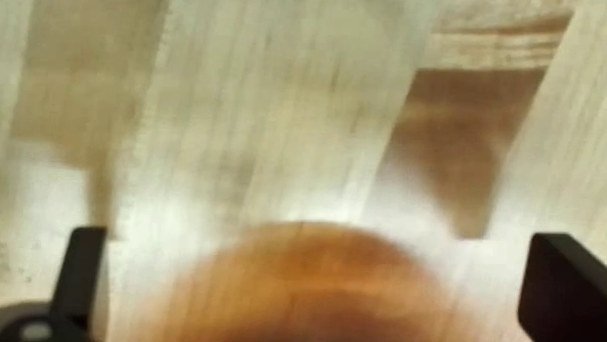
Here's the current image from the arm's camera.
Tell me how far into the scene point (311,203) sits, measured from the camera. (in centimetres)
17.1 cm
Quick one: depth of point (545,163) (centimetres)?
17.6 cm
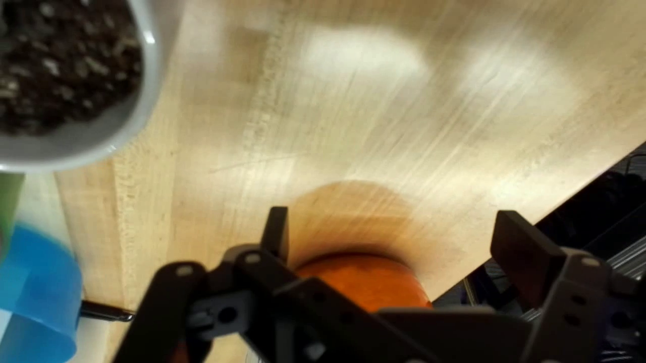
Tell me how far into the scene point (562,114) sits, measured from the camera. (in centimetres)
16.1 cm
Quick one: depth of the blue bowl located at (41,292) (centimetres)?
19.3 cm
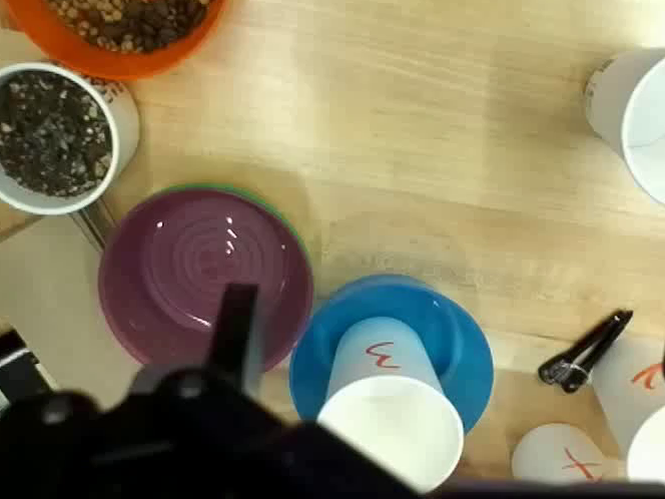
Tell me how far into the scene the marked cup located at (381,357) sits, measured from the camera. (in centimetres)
41.0 cm
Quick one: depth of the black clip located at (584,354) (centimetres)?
48.7 cm
